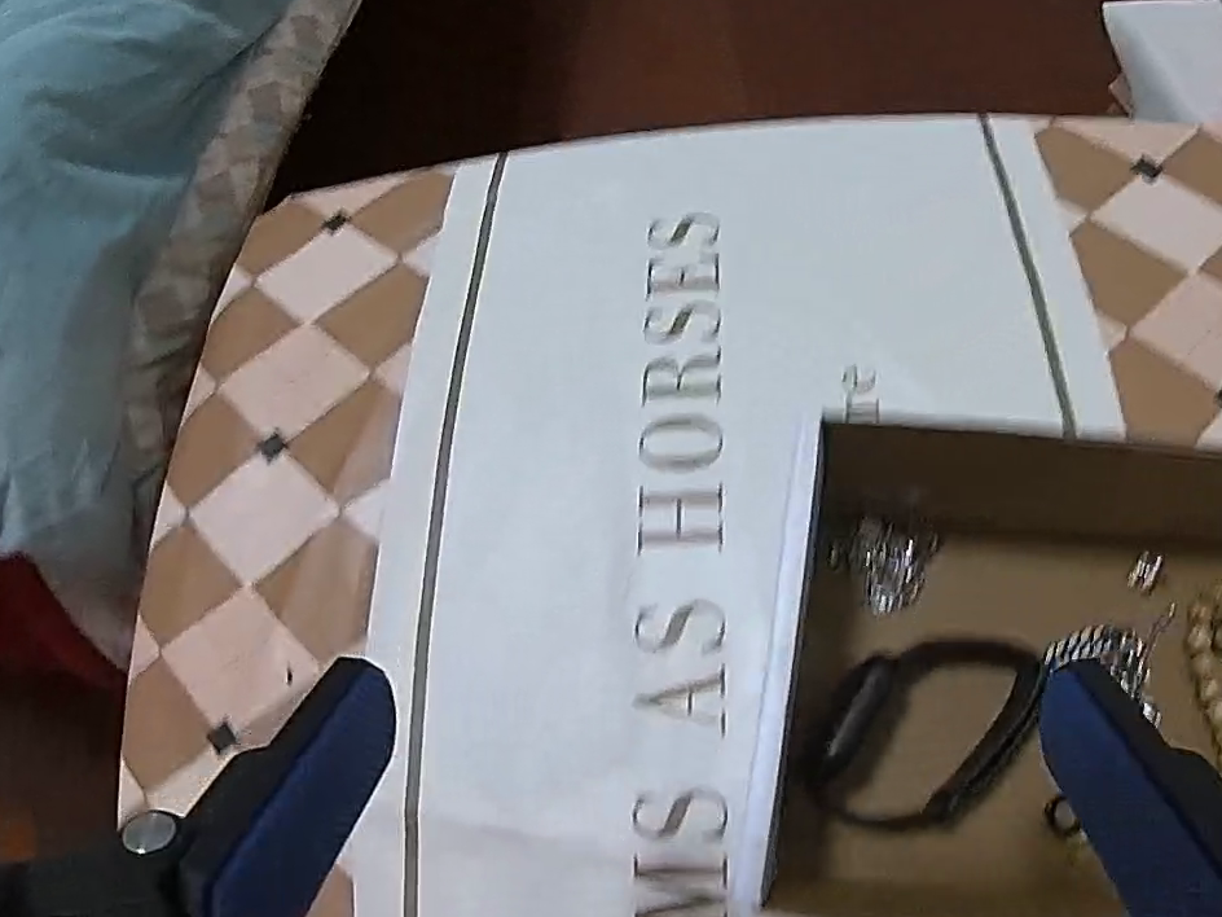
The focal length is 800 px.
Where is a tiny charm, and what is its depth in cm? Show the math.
Location: (889, 556)
Edges: (862, 596), (893, 523)
Span in the image = sqrt((893 - 862)^2 + (596 - 523)^2) = 79 px
Real span ≈ 2.5 cm
Depth = focal length * real span / span in the image = 800 * 2.5 / 79 = 25.3 cm
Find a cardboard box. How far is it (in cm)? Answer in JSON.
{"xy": [1047, 521], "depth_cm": 23.3}
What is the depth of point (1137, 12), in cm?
72.6
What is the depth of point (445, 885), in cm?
21.3
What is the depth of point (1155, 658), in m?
0.22
